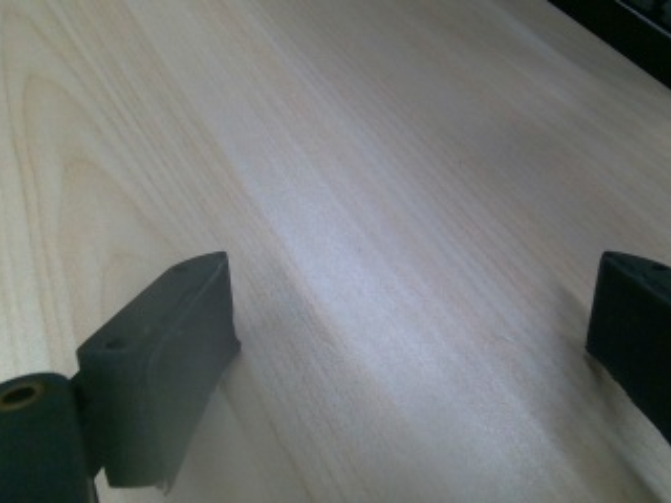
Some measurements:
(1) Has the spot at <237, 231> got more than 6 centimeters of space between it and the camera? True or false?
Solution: true
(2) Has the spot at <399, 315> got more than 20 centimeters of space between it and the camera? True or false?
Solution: false
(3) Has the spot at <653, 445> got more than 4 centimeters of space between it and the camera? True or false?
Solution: true
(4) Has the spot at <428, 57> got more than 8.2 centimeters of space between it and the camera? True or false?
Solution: true
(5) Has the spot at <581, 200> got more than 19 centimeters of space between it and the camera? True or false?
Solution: false
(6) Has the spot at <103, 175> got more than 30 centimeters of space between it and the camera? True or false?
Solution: false
